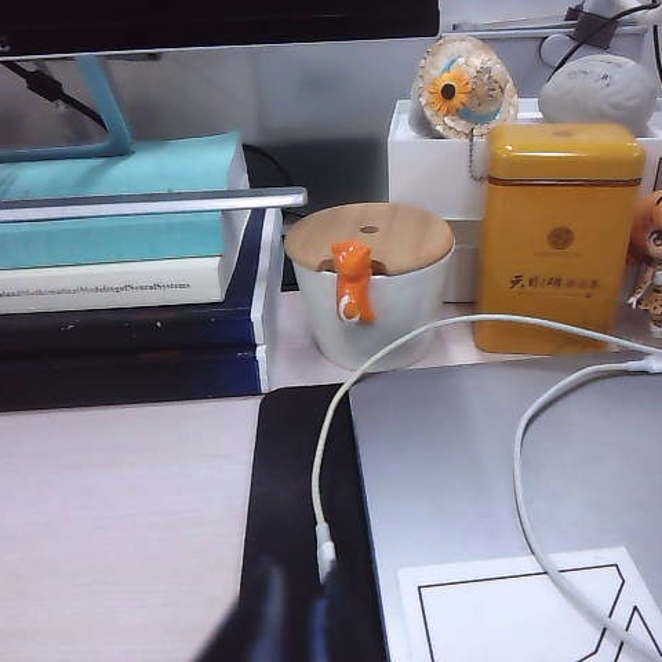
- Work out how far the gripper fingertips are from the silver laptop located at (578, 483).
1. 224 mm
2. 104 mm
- 1.
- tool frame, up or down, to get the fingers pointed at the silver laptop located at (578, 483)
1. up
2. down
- 2.
